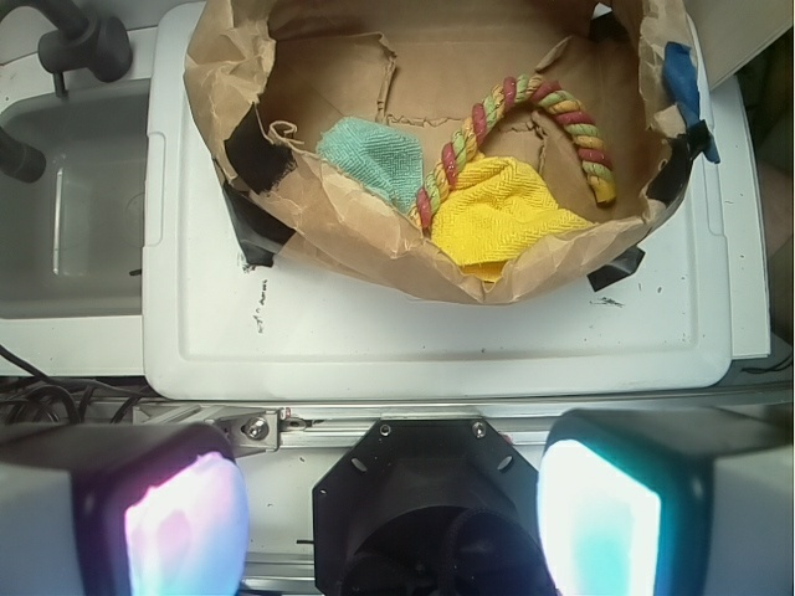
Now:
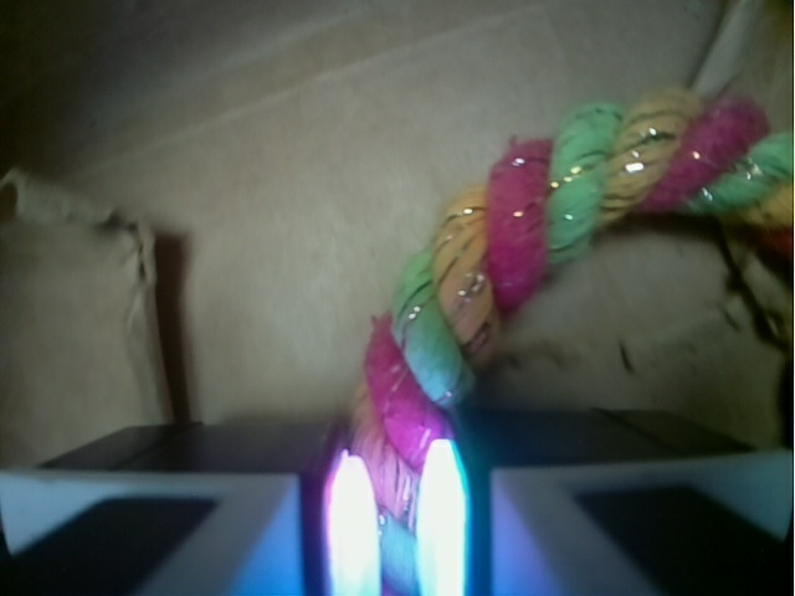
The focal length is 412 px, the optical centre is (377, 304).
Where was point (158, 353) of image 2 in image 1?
[384, 93]
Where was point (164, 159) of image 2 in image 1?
[400, 48]
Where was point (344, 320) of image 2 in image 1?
[434, 99]
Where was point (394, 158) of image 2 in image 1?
[457, 66]
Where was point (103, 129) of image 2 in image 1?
[385, 35]
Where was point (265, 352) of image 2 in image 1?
[412, 100]
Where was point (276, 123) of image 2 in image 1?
[431, 49]
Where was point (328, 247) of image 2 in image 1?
[435, 81]
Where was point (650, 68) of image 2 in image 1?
[527, 63]
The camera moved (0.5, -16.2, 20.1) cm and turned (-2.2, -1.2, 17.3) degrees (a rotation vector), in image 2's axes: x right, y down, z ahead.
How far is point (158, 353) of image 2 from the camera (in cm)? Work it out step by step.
Match in image 1: (384, 93)
Lens distortion: small
With the camera's turn undone = (384, 93) rotated by (2.2, 1.2, -17.3) degrees = (326, 79)
Disparity in y = 79 − 353 = -274 px
Pixels from centre = 79 − 304 = -225 px
Depth = (focal length × move down − pixels from centre × move ahead) ÷ disparity = (412 × (-16.2) − (-225) × 20.1) ÷ (-274) = (-6674.4 − (-4522.5)) ÷ (-274) = -2151.9 ÷ (-274) = 7.9 cm
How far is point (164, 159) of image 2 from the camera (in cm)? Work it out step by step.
Match in image 1: (400, 48)
Lens distortion: small
With the camera's turn undone = (400, 48) rotated by (2.2, 1.2, -17.3) degrees = (328, 29)
Disparity in x = 328 − 164 = 164 px
Pixels from centre = 328 − 377 = -49 px
Depth = (focal length × move right − pixels from centre × move ahead) ÷ disparity = (412 × 0.5 − (-49) × 20.1) ÷ 164 = (206 − (-984.9)) ÷ 164 = 1190.9 ÷ 164 = 7.3 cm
